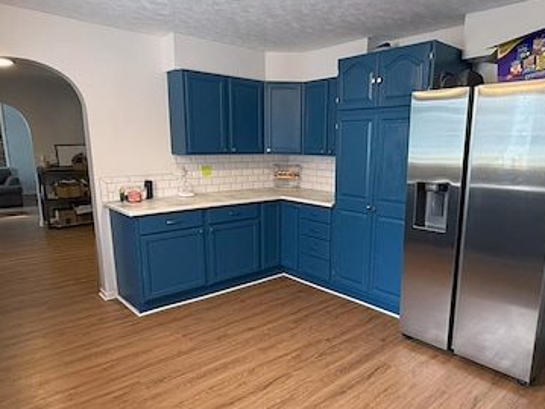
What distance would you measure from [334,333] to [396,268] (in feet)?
2.43

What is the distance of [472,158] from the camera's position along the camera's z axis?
2.31 meters

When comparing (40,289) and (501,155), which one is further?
(40,289)

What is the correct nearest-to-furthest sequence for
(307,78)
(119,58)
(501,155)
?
(501,155) < (119,58) < (307,78)

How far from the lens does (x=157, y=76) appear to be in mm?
3885

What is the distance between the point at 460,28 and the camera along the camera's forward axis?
10.1 ft

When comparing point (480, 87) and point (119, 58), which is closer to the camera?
point (480, 87)

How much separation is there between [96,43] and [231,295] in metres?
2.44

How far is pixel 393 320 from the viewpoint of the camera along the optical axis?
3.13m

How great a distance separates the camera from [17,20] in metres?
3.20

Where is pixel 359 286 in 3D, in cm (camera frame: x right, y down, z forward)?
(79, 74, 347)

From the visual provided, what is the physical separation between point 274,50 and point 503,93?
9.03 ft

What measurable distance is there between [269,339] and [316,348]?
0.36 meters

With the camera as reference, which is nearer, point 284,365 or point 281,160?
point 284,365

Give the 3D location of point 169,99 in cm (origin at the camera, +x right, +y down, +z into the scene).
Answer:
(-95, -98, 396)

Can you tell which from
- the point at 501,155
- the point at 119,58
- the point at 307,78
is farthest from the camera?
the point at 307,78

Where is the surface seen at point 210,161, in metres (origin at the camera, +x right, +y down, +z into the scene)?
(-0.63, -0.44, 4.36)

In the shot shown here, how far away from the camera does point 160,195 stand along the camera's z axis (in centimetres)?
404

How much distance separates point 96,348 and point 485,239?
2.69 meters

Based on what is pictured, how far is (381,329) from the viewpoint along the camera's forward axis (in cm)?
297

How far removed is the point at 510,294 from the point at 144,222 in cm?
269

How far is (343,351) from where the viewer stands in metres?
2.66

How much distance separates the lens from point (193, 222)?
11.8ft
